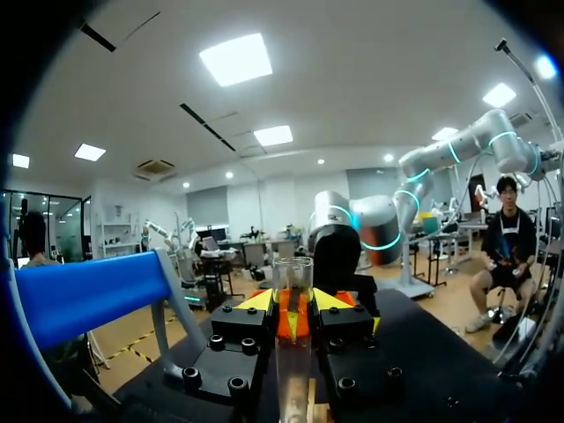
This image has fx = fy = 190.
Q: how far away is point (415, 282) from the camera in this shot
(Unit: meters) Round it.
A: Roughly 2.02 m
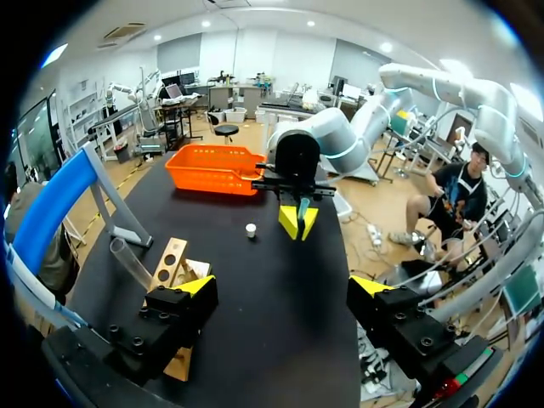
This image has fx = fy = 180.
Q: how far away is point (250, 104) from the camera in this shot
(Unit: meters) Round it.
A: Roughly 3.19 m
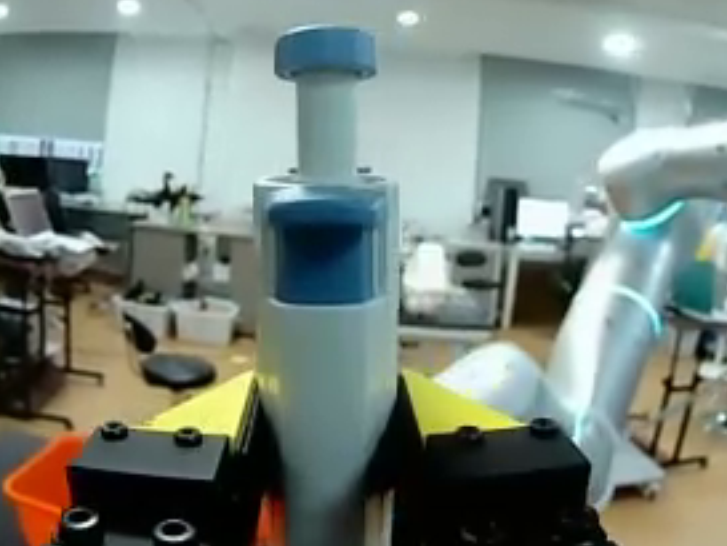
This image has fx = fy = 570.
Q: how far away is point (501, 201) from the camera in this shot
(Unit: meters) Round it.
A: Roughly 5.13 m
